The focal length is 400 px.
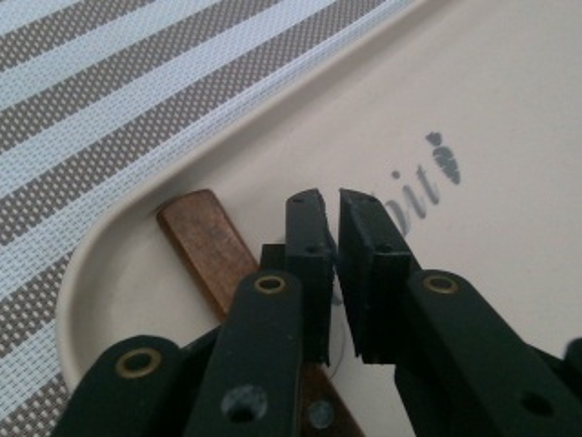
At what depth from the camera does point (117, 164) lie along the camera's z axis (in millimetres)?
113

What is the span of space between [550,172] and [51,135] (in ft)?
0.557

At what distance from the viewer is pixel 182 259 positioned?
99mm

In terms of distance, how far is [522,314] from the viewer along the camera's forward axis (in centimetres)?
12.5

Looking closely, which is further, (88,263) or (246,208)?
(246,208)

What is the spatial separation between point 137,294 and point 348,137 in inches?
3.17

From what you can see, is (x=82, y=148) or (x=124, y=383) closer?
(x=124, y=383)

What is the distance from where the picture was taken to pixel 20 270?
0.322ft

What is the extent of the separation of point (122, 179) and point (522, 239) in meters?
0.131

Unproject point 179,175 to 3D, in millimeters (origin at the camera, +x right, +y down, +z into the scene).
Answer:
(-29, -11, 103)

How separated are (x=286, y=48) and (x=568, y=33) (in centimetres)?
13.6

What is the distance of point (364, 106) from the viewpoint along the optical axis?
5.40 inches

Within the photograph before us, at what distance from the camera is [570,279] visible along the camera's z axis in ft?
0.439

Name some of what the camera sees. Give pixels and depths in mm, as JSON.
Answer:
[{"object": "handle", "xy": [206, 246], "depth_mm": 97}]

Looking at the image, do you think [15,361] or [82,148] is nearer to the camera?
[15,361]

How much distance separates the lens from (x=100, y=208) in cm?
10.8

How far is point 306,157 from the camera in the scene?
0.125 metres

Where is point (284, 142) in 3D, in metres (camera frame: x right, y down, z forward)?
(-0.002, -0.024, 0.124)
